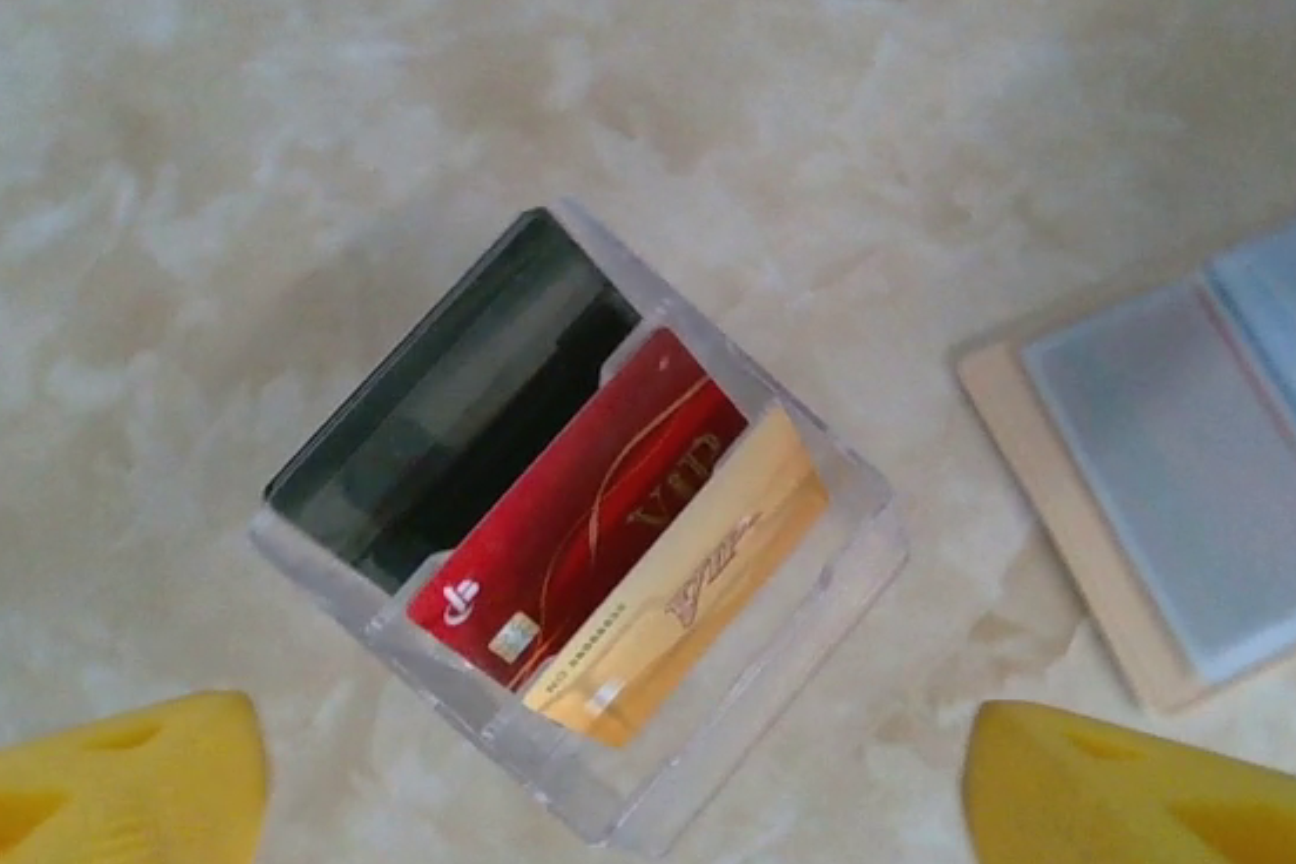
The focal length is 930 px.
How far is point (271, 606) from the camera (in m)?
0.256
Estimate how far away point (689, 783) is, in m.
0.238
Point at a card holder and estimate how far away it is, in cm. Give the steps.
Location: (780, 545)
Opposite edges: (433, 705), (745, 358)
Apparent size = √((745 − 433)² + (705 − 358)²) = 467 px
True size ≈ 11.5 cm
Depth = focal length × true size ÷ apparent size = 930 × 11.5 ÷ 467 = 22.9 cm
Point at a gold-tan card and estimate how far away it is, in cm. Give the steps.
Location: (729, 541)
Opposite edges: (568, 726), (804, 451)
Apparent size = √((804 − 568)² + (726 − 451)²) = 362 px
True size ≈ 8.5 cm
Depth = focal length × true size ÷ apparent size = 930 × 8.5 ÷ 362 = 21.8 cm
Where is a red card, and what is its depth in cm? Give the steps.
Location: (571, 527)
Opposite edges: (459, 652), (707, 375)
Apparent size = √((707 − 459)² + (652 − 375)²) = 372 px
True size ≈ 8.4 cm
Depth = focal length × true size ÷ apparent size = 930 × 8.4 ÷ 372 = 21.0 cm
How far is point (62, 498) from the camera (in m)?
0.267
